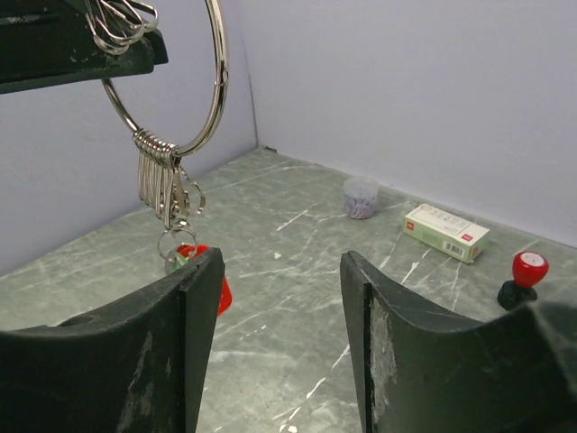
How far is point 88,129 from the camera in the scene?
61.0 cm

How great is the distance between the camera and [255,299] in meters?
0.49

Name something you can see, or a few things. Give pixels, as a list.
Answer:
- ring [218,81]

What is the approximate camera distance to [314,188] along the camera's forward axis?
71.8 centimetres

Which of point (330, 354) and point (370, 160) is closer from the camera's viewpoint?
point (330, 354)

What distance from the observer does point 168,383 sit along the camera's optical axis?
89mm

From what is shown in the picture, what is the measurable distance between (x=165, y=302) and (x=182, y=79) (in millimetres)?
720

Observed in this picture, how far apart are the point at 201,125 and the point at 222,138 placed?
2.73 inches

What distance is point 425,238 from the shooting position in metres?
0.55

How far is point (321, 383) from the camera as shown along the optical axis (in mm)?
380

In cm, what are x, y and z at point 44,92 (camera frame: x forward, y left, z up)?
(54.3, 38.8, 18.8)

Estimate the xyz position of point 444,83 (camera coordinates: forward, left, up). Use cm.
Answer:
(56.4, -23.8, 20.9)

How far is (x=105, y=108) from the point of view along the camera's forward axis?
62.0cm

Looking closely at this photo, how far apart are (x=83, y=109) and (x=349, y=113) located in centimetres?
48.2

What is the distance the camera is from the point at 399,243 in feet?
1.84

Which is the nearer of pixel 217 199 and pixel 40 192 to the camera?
pixel 40 192

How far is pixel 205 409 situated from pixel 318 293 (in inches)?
7.84

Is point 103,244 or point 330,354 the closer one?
point 330,354
